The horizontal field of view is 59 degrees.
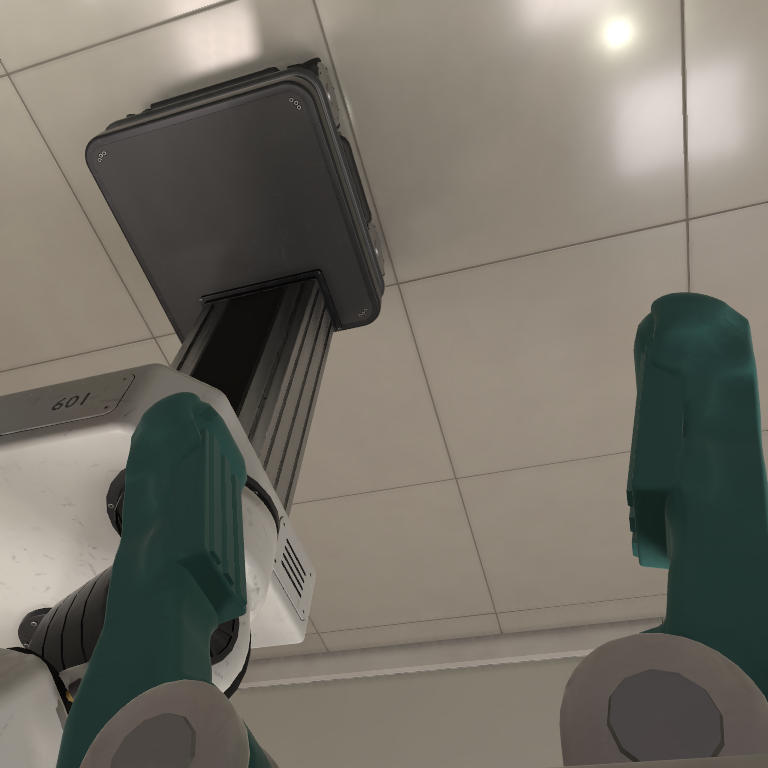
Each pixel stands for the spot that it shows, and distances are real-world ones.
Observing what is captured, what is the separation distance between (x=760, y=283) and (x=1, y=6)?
61.68 inches

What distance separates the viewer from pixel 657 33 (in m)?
1.164

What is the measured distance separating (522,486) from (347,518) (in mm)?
504

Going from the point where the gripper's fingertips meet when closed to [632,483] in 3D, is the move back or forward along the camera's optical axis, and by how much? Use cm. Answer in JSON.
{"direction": "back", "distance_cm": 4.1}

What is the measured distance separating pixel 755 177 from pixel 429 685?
1701 mm

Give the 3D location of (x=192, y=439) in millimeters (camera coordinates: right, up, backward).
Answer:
(-32, -9, -114)

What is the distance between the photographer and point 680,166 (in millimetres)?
1293

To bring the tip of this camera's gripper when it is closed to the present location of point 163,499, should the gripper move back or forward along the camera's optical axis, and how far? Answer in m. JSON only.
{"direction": "back", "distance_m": 0.018}

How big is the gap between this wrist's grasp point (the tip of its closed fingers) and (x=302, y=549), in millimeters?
530

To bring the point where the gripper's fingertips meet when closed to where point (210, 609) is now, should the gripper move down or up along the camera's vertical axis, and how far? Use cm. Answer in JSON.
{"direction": "down", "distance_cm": 3.2}

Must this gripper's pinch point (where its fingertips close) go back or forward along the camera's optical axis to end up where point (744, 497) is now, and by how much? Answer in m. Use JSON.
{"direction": "back", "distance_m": 0.046}

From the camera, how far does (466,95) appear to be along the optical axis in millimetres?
1243

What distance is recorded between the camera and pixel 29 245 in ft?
4.865

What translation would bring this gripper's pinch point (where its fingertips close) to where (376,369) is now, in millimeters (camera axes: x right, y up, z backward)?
(-25, 37, -1496)

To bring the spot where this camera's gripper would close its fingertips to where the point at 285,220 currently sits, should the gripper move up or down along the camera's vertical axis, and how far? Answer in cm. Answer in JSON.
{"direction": "up", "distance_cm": 28.0}

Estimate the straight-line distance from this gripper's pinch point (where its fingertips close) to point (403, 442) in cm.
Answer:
163.3

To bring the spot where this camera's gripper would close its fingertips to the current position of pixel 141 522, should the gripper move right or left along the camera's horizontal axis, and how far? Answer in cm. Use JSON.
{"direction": "left", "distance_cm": 4.5}

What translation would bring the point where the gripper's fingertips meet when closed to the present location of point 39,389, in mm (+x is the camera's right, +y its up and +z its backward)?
(-279, -3, -409)

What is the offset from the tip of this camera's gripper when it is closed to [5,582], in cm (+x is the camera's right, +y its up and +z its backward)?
(-32.5, -16.5, -44.2)

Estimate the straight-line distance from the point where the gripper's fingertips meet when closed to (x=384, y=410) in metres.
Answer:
1.569
